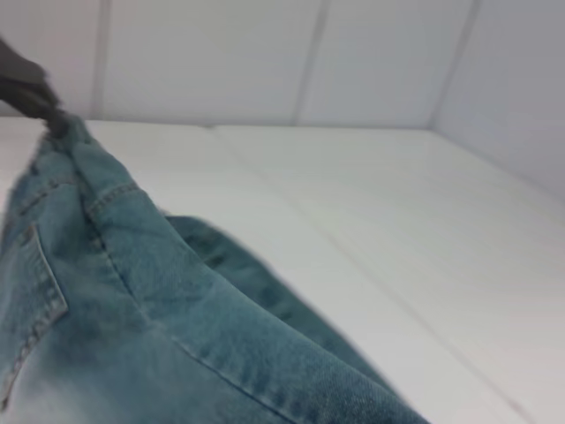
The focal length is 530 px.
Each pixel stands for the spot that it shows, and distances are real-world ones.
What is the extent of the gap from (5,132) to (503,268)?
0.70 m

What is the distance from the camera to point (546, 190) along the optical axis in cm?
92.4

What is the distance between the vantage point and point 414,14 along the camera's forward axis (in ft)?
3.29

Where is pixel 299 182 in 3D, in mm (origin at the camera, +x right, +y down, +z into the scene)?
(17, -46, 791)

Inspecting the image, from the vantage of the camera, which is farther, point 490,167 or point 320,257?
point 490,167

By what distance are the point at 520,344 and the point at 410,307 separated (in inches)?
4.29

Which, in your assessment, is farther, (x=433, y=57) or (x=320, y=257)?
(x=433, y=57)

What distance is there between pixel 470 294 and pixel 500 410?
0.16 meters

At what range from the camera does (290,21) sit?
2.997 feet

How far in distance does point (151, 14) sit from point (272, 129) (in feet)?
0.95

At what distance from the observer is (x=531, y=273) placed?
65.2 centimetres

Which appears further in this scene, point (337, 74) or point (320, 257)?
point (337, 74)

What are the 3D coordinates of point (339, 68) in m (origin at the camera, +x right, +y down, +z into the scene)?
(0.096, -0.272, 1.008)

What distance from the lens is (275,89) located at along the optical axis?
95.9 cm

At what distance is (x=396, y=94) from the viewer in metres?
1.10

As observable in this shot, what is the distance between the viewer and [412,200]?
0.80 m

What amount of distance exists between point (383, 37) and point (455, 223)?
0.45 m

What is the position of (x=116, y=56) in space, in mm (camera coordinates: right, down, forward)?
(-255, -231, 798)

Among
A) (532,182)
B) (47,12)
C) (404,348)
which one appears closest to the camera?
(404,348)

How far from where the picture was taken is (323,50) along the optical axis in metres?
0.97

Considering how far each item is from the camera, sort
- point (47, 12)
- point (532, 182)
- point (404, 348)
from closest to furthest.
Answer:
point (404, 348), point (47, 12), point (532, 182)

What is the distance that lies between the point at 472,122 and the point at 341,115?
27.6 cm

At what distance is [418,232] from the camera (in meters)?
0.71
